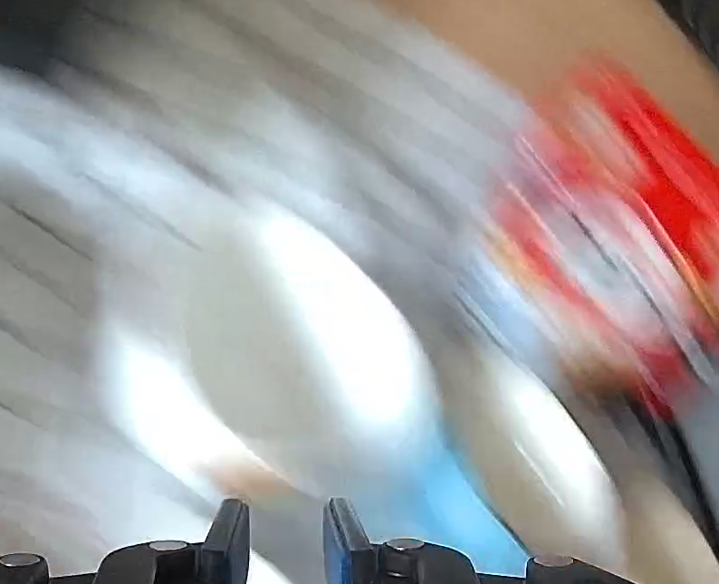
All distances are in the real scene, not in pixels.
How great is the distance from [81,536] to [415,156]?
0.338 metres

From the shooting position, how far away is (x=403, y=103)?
47.2cm

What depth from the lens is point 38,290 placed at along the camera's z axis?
1.010 feet

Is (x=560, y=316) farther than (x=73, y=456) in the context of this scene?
Yes

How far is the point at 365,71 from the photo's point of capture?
0.446 meters

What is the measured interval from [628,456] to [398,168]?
0.353 m

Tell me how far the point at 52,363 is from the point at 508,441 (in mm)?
328

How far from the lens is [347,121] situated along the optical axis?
0.431 m

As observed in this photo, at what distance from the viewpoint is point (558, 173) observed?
471 mm

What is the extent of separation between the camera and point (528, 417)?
476mm

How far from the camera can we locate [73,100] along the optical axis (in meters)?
0.357

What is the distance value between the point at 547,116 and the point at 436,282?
157 mm

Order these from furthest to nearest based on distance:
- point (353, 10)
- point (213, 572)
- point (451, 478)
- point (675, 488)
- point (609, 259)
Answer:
point (675, 488), point (609, 259), point (353, 10), point (451, 478), point (213, 572)

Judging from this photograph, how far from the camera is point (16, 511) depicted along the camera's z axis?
0.805 ft

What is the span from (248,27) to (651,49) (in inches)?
11.59

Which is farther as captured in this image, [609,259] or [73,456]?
[609,259]

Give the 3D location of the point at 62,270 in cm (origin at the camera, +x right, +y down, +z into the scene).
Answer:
(-15.4, -1.3, 33.0)

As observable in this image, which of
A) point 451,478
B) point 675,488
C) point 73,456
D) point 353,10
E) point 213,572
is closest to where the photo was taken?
point 213,572

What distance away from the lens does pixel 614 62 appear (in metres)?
0.462

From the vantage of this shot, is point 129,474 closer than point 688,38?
Yes

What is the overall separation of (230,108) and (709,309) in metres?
0.396

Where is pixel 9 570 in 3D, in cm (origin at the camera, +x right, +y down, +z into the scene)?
(-4.8, 3.9, 7.9)

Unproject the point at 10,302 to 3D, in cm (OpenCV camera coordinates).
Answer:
(-16.3, 0.3, 28.7)
